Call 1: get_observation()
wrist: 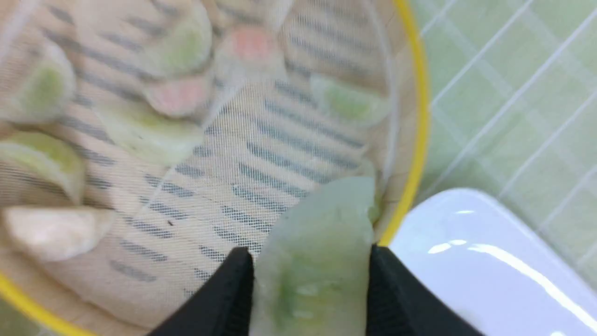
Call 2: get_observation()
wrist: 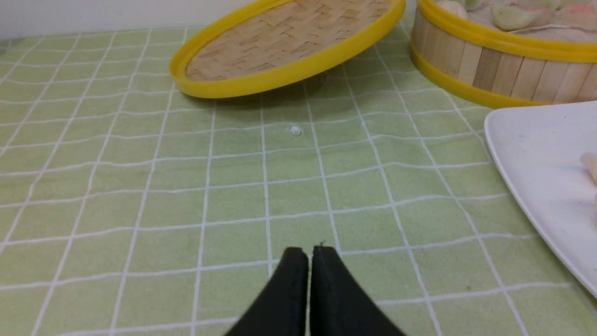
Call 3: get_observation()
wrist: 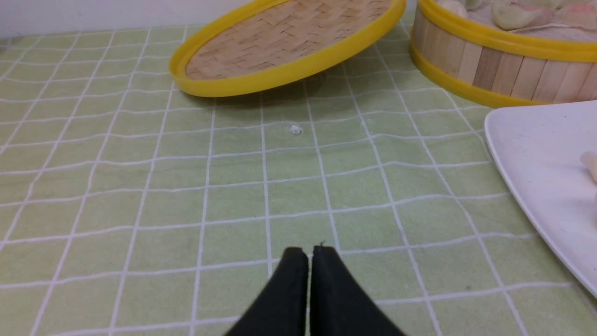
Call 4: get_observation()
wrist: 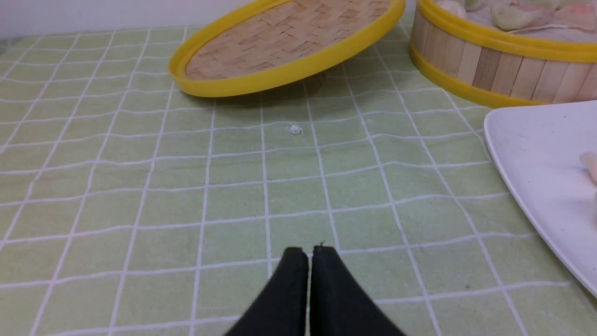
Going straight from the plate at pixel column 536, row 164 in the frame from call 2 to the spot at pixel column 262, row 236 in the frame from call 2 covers 0.227 m.
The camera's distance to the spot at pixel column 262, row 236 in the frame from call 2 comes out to 0.304 m.
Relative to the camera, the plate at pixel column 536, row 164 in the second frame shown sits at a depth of 0.342 m.
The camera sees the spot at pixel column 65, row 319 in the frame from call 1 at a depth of 0.213 m.
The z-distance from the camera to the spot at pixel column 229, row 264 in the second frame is 0.287 m.
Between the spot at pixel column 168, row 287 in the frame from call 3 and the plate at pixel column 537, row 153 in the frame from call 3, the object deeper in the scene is the plate at pixel column 537, row 153 in the frame from call 3.
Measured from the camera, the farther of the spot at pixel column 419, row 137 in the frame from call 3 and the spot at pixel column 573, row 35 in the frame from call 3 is the spot at pixel column 573, row 35 in the frame from call 3.
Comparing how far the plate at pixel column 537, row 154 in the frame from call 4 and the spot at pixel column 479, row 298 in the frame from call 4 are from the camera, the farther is the plate at pixel column 537, row 154 in the frame from call 4.
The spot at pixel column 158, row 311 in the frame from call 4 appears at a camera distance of 0.261 m.
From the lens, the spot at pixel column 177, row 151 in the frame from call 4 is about 0.379 m away.
